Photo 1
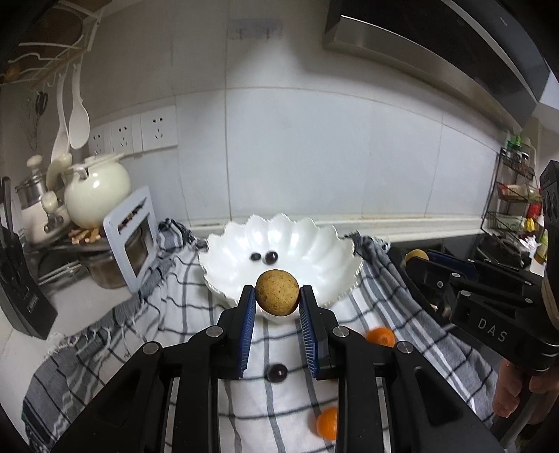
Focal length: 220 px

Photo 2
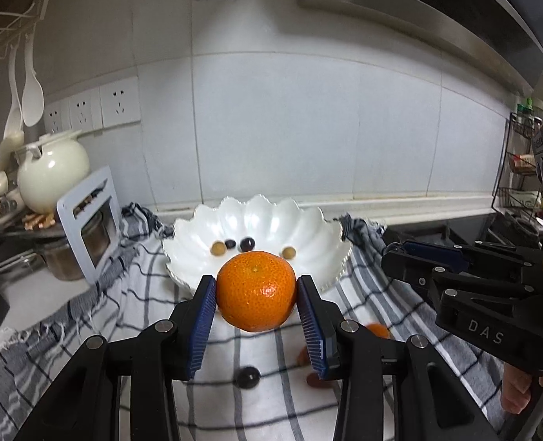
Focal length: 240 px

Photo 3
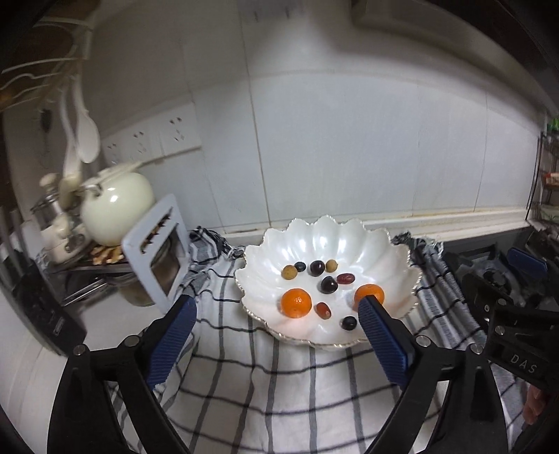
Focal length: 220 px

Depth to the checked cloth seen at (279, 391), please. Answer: 21.9cm.
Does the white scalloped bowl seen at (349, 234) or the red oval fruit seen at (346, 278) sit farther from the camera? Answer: The white scalloped bowl.
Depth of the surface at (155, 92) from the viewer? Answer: 29.9cm.
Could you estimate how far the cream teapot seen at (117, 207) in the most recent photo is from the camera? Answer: 27.8cm.
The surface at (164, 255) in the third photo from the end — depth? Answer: 42.0cm.
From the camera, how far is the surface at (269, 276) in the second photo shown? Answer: 11.2cm.
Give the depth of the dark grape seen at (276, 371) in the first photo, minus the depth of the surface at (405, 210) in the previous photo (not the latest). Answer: -34.7cm.
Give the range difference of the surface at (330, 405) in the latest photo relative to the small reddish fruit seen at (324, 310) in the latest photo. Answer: -11.1cm.
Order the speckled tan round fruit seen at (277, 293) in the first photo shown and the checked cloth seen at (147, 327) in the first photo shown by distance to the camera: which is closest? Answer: The speckled tan round fruit.
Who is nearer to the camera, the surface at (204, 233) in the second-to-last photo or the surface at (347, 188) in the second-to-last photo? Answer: The surface at (204, 233) in the second-to-last photo.
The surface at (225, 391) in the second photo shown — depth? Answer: 21.0cm.
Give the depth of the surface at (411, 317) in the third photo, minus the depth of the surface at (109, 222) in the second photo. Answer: -14.5cm.
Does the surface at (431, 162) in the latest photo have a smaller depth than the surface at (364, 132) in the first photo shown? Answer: Yes.
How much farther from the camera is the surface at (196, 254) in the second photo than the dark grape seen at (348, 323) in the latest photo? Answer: 11.6cm.
